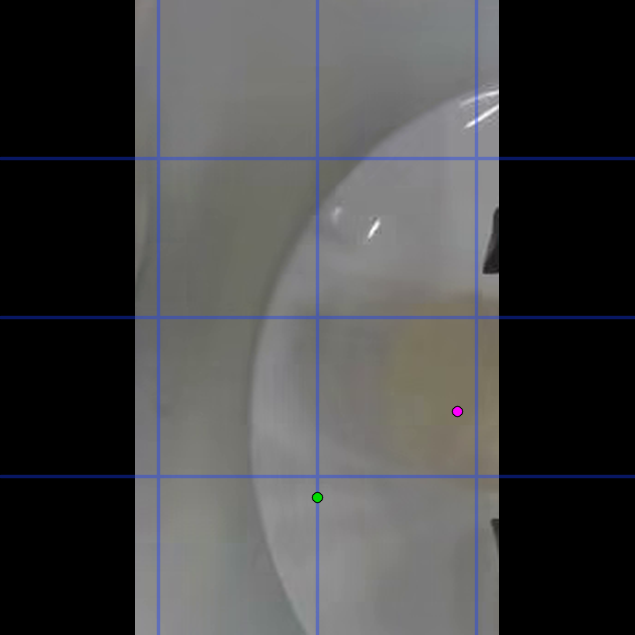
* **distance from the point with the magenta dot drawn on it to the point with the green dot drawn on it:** 2.7 inches
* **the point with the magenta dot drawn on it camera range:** 9.4 inches
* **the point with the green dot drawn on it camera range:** 8.5 inches
